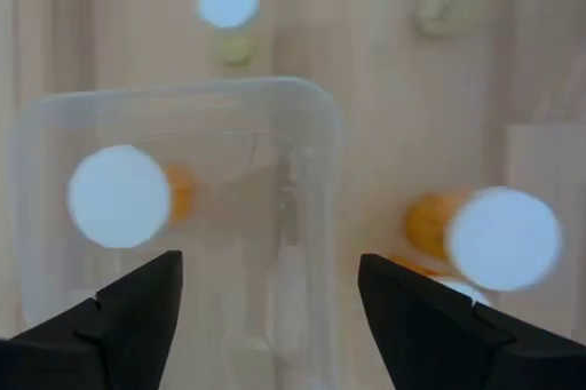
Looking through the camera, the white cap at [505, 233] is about 0.161 m away.
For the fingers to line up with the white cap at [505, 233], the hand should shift 0.104 m right.
